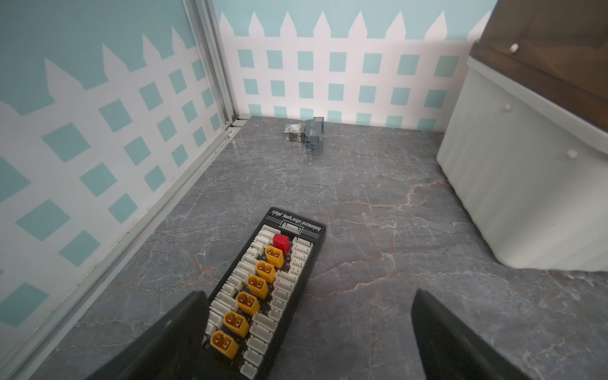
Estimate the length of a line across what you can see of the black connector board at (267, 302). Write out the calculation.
True size ≈ 6.9 cm
Edge pixels: (218, 282), (294, 313)
Size in pixels = √((294 - 218)² + (313 - 282)²) = 82 px
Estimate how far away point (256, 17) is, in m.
0.37
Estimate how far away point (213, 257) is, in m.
0.22
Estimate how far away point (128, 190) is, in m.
0.29
